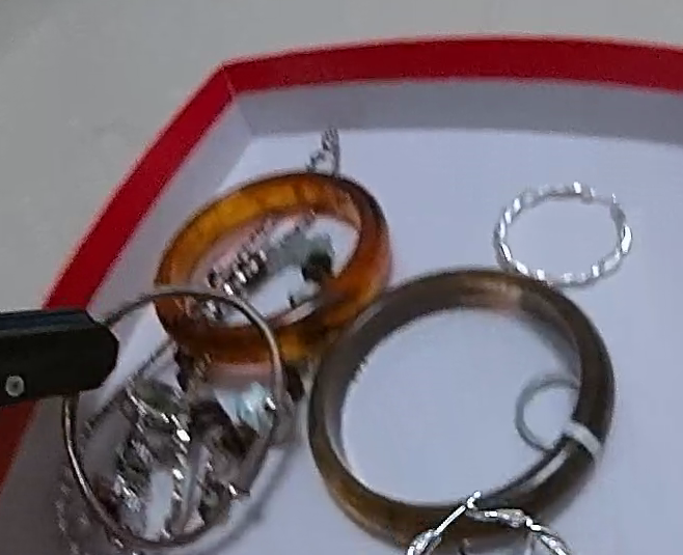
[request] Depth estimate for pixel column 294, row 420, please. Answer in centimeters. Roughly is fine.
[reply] It's roughly 16 cm from the lens.
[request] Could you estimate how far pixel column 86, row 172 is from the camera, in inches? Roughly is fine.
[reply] I'd estimate 12 in.
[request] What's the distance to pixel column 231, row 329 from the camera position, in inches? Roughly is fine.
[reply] Somewhere near 7 in.
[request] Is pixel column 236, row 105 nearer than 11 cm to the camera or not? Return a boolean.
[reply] False
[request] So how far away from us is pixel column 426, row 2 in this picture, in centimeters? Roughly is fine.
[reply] Roughly 31 cm from the viewpoint.
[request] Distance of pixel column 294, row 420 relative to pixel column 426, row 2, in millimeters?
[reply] Around 242 mm.
